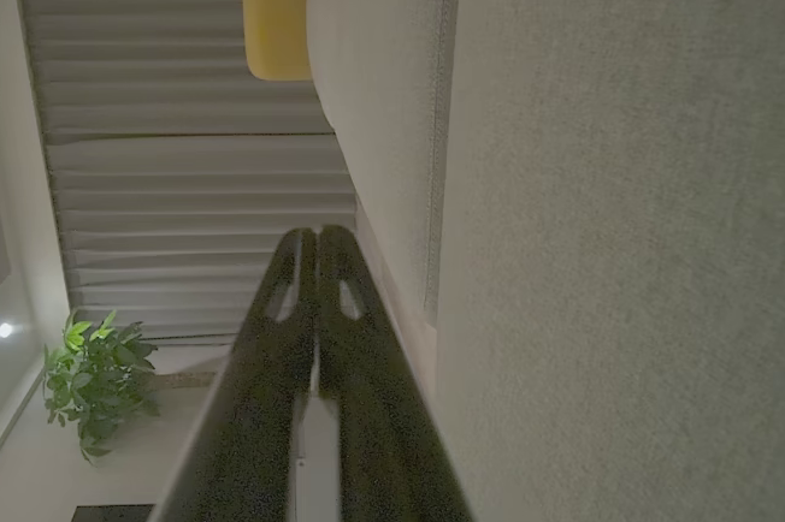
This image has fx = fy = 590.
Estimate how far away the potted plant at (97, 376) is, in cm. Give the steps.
Actual size ≈ 65.9 cm
Edge pixels: (65, 334), (129, 418)
Size in the image = √((129 − 65)² + (418 − 334)²) = 106 px
Depth = focal length × actual size ÷ size in the image = 590 × 65.9 ÷ 106 = 366.8 cm
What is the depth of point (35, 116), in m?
3.81
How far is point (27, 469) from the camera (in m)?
3.31
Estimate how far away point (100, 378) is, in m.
3.56
